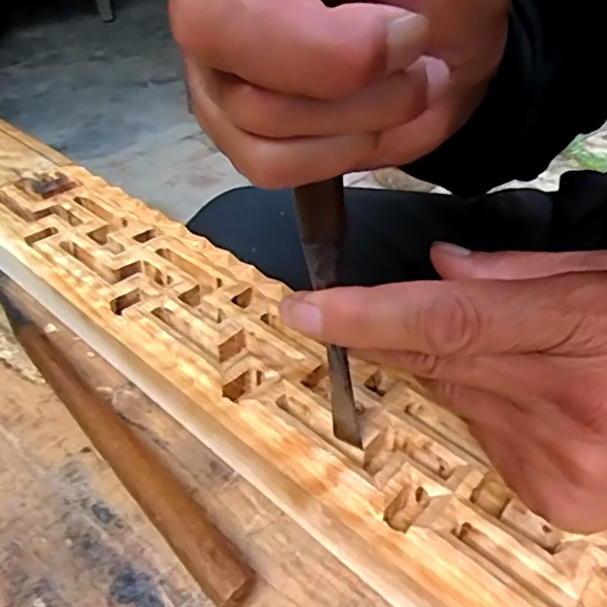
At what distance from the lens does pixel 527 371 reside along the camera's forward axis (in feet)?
0.59

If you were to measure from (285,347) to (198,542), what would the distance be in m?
0.09

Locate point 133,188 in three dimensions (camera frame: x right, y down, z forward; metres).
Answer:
(-0.394, -0.268, 1.360)

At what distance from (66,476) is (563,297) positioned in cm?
20.3

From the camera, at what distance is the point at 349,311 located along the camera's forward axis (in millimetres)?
183

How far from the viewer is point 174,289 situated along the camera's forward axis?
30.2 cm

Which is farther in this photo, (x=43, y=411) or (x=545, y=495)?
(x=43, y=411)

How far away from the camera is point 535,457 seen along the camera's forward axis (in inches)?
7.50

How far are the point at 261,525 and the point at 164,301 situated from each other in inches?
4.50

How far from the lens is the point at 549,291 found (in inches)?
6.91

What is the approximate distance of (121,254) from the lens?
1.060ft

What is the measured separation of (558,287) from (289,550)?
0.454ft

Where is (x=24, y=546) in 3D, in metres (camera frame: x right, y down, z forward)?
(-0.104, 0.090, 0.231)

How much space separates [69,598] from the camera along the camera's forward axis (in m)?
0.22

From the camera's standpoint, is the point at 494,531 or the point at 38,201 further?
the point at 38,201

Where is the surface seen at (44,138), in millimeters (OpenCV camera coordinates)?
(-696, -444, 1560)

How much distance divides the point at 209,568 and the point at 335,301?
0.341 ft

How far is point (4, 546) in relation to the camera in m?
0.23

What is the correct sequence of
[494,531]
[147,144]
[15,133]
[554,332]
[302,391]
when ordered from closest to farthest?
[554,332] → [494,531] → [302,391] → [15,133] → [147,144]

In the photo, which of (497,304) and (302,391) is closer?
(497,304)

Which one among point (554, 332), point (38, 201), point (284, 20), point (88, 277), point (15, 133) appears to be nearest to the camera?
point (284, 20)

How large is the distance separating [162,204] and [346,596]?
1.19 m

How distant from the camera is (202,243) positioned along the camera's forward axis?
33.5 centimetres
